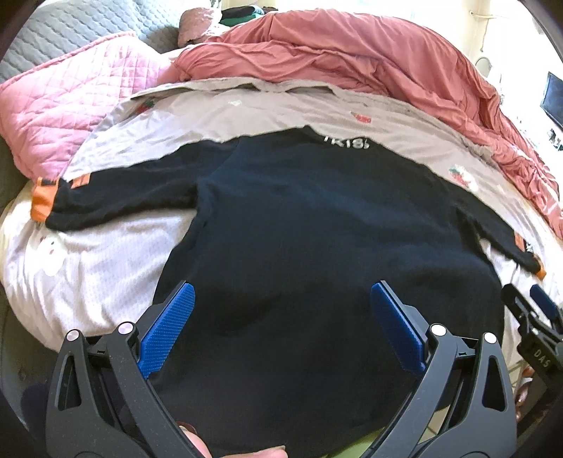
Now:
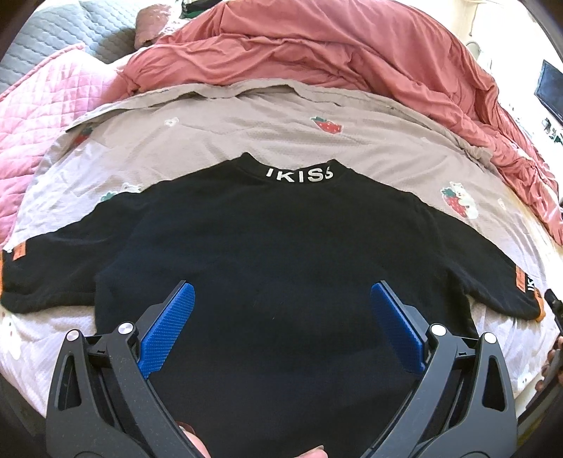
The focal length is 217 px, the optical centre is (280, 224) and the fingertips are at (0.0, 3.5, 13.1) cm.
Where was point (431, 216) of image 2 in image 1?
[440, 180]
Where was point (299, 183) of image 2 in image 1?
[346, 148]
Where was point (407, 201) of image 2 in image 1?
[422, 168]
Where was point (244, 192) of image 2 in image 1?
[310, 147]
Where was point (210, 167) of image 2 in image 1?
[283, 130]
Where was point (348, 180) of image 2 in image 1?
[379, 151]
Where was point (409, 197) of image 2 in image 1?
[423, 167]
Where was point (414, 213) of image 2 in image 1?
[427, 175]
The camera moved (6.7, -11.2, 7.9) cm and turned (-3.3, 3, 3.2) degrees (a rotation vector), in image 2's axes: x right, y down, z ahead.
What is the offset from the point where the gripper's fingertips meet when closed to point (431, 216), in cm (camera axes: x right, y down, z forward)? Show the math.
Same point in image 1: (440, 180)
Lens distortion: too large to triangulate
Depth by eye ~ 26.3 cm
Right of the camera ~ 22.1 cm
Down from the camera ~ -1.3 cm
From the fingertips = (right, down, depth) - fingertips = (22.1, -1.3, 26.3) - (0.0, 3.5, 13.1) = (22.1, -4.8, 13.2) cm
Between the fingers? no
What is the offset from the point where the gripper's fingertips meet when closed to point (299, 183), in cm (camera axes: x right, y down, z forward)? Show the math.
Same point in image 1: (346, 148)
Lens distortion: too large to triangulate
Depth by eye ~ 27.5 cm
Right of the camera = (x - centre x) * depth / focal length = (299 - 280) * 27.5 / 217 = 2.4 cm
Down from the camera = (y - centre y) * depth / focal length = (183 - 224) * 27.5 / 217 = -5.2 cm
From the fingertips = (right, down, depth) - fingertips = (2.4, -5.2, 27.5) - (0.0, 3.5, 13.1) = (2.4, -8.7, 14.4) cm
Between the fingers? no
